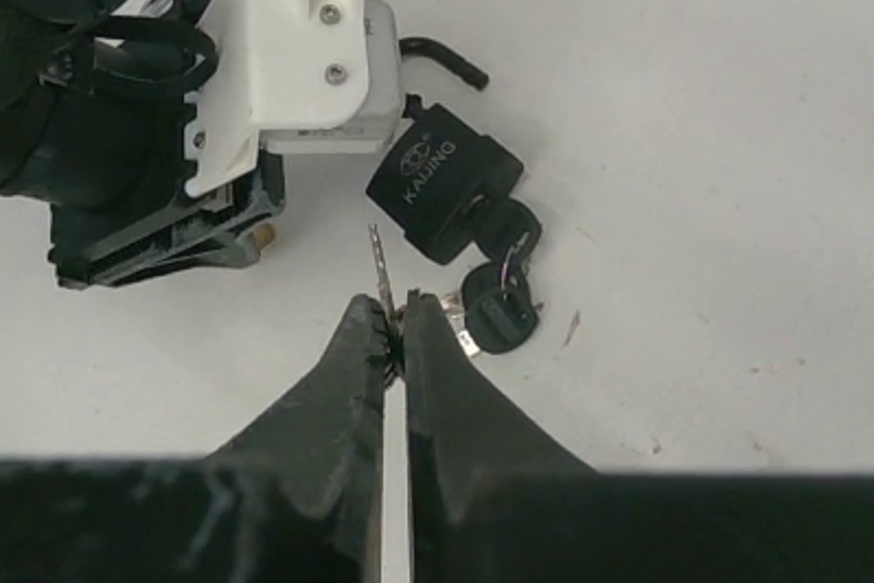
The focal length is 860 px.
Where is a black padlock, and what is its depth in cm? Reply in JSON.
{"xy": [443, 172], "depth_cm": 36.2}
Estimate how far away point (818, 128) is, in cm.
34.6
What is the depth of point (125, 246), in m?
0.300
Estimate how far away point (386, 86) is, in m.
0.245
